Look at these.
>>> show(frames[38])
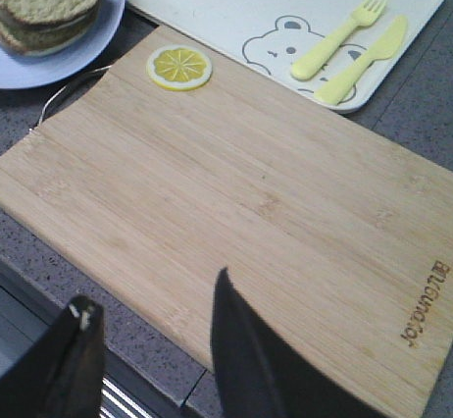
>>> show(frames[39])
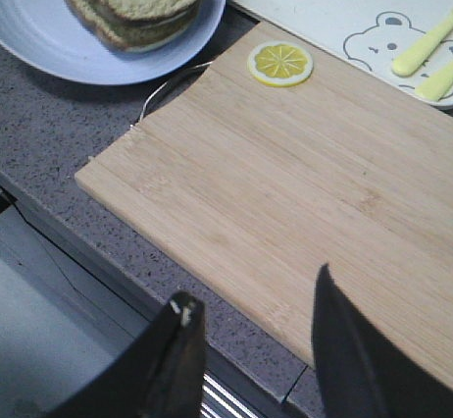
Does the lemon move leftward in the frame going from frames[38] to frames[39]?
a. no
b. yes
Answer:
a. no
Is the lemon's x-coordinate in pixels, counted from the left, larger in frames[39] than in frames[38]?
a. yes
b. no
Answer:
a. yes
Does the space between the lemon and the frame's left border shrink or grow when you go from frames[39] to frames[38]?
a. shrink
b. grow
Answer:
a. shrink
